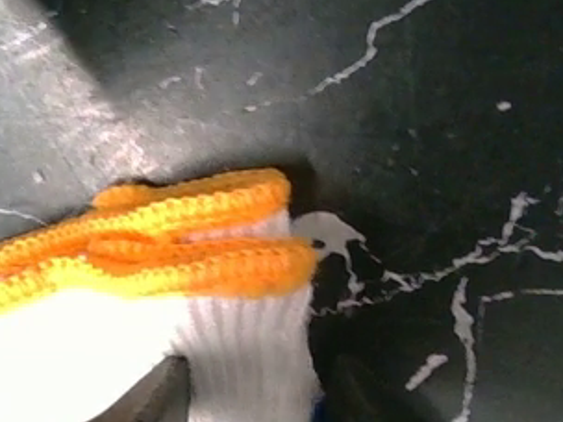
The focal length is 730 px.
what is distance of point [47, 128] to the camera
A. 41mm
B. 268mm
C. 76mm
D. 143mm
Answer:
D.
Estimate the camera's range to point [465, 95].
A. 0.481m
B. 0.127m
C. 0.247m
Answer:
B.
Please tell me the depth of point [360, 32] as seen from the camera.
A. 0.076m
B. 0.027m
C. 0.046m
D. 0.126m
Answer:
D.
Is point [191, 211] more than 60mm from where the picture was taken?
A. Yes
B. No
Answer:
A.
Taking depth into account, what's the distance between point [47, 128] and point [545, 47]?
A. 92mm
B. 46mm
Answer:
A.
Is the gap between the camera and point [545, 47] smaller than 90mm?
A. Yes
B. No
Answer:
B.
